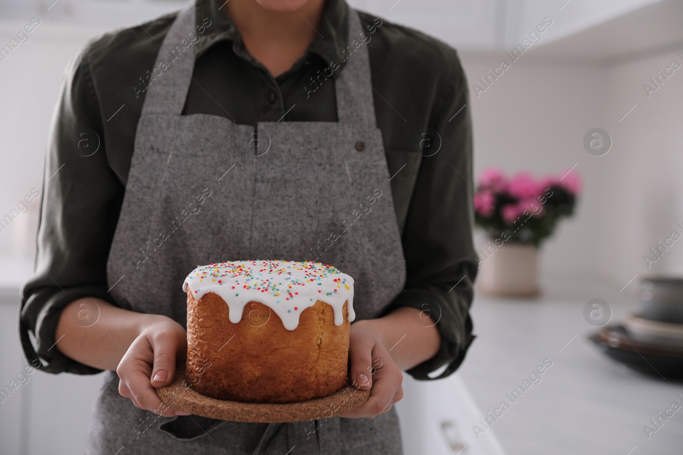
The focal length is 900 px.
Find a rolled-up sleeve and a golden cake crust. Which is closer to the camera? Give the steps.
Rolled-up sleeve: pixel (71, 220), depth ≈ 98.9 cm
Golden cake crust: pixel (264, 352), depth ≈ 84.6 cm
Depths: 84.6 < 98.9
Closer: golden cake crust
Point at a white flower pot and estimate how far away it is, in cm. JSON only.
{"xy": [508, 270], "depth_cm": 203.5}
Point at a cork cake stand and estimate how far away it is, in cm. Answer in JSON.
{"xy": [259, 410], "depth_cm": 78.8}
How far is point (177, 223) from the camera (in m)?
0.985
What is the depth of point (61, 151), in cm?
99.3
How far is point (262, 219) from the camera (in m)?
0.987
